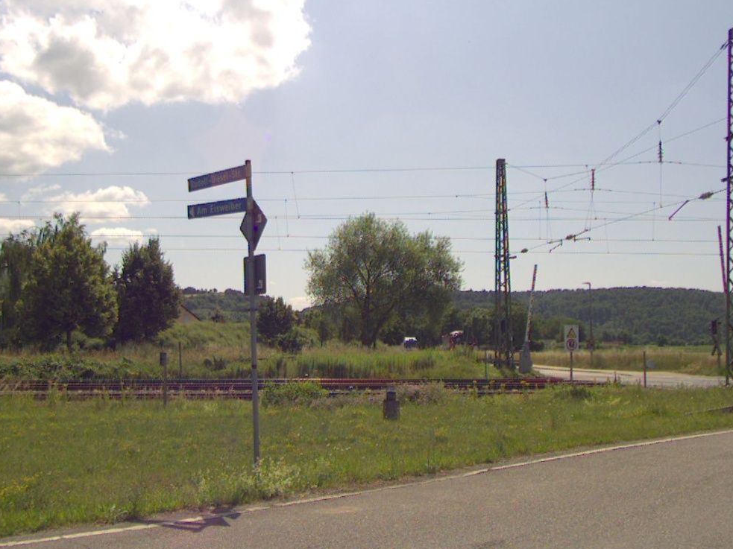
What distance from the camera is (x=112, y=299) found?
45.7 metres

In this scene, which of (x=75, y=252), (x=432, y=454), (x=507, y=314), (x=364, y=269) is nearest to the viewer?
(x=432, y=454)

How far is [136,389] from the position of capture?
77.4 feet

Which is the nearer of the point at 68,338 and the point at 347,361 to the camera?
the point at 347,361

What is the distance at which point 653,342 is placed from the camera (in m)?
53.4

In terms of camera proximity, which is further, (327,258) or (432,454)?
(327,258)

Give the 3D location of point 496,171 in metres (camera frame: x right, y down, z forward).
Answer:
(6.91, -5.35, 42.33)

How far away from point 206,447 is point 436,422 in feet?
16.4

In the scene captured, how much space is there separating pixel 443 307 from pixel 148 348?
28.7 meters

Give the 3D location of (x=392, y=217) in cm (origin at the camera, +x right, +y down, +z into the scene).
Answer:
(205, -467, 6508)

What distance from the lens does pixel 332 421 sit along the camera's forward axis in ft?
48.6

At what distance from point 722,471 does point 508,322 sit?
3297 centimetres

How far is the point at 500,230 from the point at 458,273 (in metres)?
23.7

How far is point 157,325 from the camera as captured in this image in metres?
59.5

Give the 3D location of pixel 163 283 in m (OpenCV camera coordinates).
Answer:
(-15.32, 0.60, 54.07)

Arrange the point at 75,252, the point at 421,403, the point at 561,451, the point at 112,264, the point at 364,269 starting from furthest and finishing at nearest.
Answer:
the point at 364,269
the point at 112,264
the point at 75,252
the point at 421,403
the point at 561,451

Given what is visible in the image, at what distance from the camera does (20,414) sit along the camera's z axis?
674 inches

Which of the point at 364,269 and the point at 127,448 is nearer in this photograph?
the point at 127,448

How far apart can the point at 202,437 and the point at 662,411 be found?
9740 mm

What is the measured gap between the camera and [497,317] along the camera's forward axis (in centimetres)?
4337

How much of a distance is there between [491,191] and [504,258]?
3593 millimetres

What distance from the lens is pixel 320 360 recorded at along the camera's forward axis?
125ft

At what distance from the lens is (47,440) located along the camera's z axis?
37.7 feet
